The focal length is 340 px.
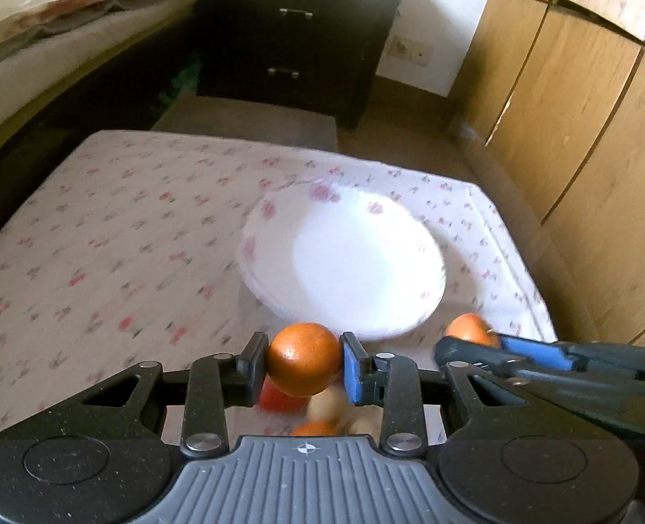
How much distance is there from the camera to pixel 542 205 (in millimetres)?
790

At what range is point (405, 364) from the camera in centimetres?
10.1

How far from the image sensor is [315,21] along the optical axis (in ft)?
2.610

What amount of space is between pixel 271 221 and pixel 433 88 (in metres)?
1.362

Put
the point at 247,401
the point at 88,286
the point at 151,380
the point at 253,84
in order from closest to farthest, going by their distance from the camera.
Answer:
the point at 151,380, the point at 247,401, the point at 88,286, the point at 253,84

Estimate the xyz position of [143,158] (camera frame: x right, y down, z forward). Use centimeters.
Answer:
(-21.2, -12.4, 35.2)

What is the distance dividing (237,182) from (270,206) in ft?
0.260

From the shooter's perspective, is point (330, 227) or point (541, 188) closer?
point (330, 227)

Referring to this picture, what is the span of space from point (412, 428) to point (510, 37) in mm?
1325

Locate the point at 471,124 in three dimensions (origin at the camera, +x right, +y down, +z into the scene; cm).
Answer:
(58.4, -53.2, 115.8)

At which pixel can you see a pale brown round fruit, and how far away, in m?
[328, 406], 0.203 m

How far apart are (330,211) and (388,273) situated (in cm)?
8.6

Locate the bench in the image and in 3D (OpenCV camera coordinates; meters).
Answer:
[80,247], at (-0.214, -0.013, 0.246)

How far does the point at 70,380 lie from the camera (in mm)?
176

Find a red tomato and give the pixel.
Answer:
(280, 399)

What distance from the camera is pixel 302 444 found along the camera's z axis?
0.060m

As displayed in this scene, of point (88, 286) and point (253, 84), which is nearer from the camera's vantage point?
point (88, 286)

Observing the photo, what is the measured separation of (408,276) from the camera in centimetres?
30.7

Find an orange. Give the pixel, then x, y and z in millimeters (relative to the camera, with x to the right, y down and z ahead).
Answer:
[304, 359], at (-7, 38, 129)

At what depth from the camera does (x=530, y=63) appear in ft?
2.615

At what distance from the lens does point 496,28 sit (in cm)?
93.4
